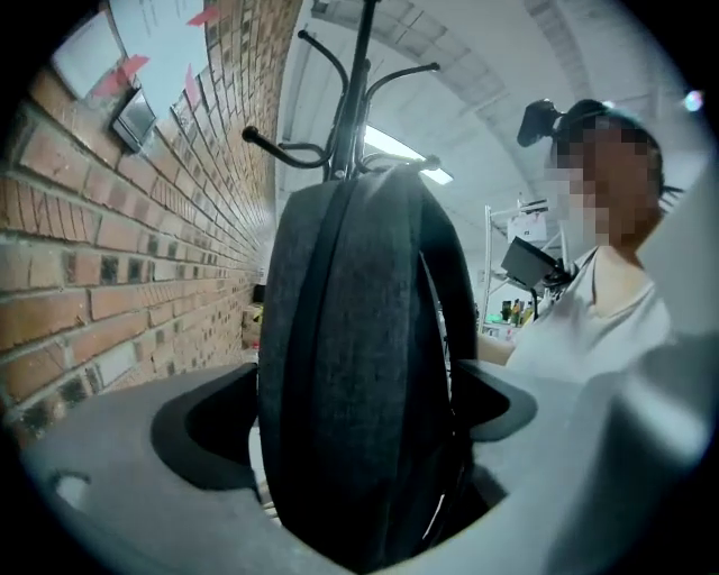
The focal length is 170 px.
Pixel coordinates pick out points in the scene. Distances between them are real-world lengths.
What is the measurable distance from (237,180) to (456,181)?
2701 millimetres

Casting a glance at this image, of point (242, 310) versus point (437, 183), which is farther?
point (437, 183)

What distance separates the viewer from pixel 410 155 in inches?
52.09

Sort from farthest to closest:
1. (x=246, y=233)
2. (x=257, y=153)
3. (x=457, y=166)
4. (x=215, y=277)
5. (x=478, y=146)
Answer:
(x=457, y=166) > (x=478, y=146) > (x=246, y=233) > (x=257, y=153) > (x=215, y=277)

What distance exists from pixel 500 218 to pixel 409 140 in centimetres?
132.9

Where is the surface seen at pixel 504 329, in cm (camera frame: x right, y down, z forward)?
(104.7, 31.4, 98.5)

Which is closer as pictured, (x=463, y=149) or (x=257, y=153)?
(x=257, y=153)

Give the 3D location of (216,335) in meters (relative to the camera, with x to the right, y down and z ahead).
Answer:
(-0.787, 0.269, 0.748)

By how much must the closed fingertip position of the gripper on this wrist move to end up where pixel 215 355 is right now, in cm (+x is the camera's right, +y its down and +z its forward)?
(-79.7, 32.5, 61.1)

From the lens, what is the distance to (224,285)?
837 mm

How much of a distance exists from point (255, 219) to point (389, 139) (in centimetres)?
140.3

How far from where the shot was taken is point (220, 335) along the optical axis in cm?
82.4

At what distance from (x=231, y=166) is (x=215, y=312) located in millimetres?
725

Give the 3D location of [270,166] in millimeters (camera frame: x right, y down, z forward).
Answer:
(-891, -1191, 1364)

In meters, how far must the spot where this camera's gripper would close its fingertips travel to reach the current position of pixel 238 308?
1.552

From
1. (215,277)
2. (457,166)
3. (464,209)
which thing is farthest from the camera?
(464,209)

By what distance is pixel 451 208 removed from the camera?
2881mm

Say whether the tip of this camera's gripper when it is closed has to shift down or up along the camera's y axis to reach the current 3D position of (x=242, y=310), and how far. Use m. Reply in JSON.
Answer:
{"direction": "down", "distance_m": 0.175}

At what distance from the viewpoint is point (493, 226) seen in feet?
4.040

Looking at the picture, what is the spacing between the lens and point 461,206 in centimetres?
273.0

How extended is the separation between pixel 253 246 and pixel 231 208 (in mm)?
902

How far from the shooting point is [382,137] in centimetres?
117.2

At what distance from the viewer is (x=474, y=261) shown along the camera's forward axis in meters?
3.840

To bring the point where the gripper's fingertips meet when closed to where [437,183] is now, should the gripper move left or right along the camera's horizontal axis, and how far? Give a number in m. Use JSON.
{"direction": "right", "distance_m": 1.193}

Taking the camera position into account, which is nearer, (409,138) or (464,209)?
(409,138)

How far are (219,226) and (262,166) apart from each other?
0.833 metres

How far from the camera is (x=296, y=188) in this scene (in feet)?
9.439
